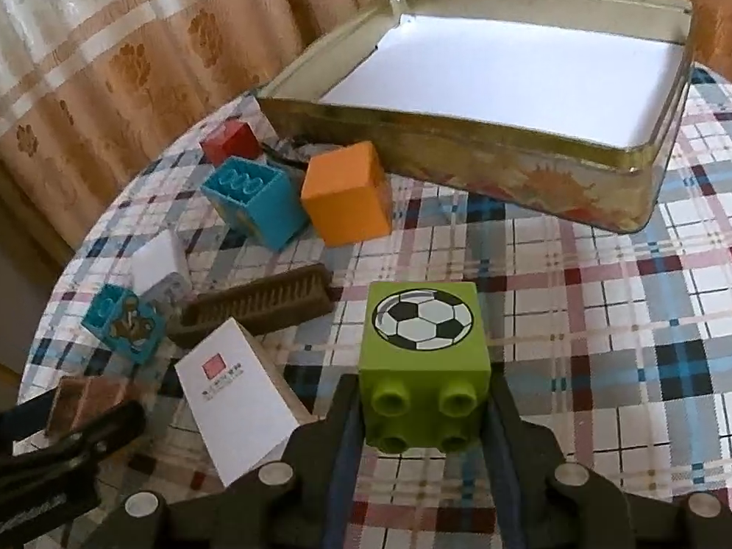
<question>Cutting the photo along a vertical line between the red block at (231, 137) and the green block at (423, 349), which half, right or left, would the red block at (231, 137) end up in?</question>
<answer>left</answer>
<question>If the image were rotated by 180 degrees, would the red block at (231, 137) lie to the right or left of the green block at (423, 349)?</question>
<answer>right</answer>
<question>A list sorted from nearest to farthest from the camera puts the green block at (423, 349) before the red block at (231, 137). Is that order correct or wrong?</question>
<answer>correct</answer>
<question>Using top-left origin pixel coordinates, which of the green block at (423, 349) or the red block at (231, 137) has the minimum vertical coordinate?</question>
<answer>the red block</answer>
